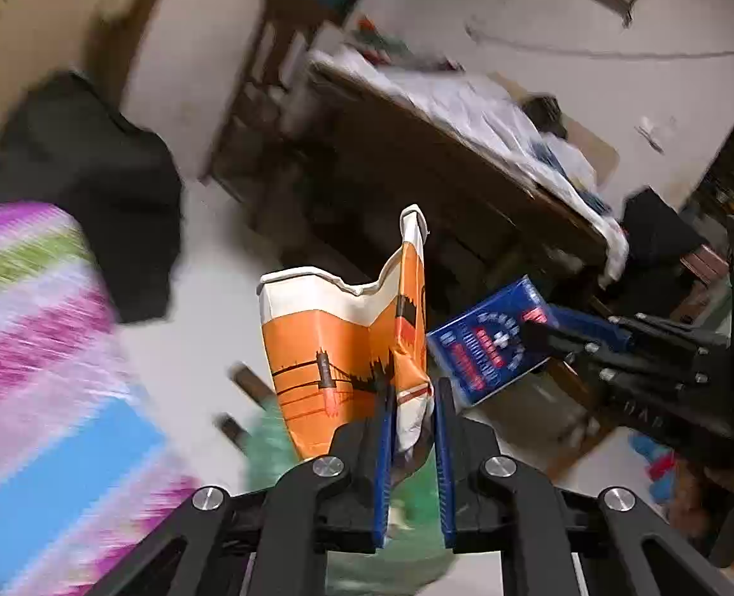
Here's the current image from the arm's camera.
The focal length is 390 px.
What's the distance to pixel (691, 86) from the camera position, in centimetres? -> 115.1 centimetres.
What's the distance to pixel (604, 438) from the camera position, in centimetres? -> 90.9 centimetres.
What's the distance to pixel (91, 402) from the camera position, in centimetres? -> 25.9 centimetres.
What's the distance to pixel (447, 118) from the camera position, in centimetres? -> 85.3 centimetres.
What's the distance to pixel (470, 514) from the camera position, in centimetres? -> 6.9 centimetres.
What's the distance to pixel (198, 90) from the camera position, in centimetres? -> 136.1 centimetres.
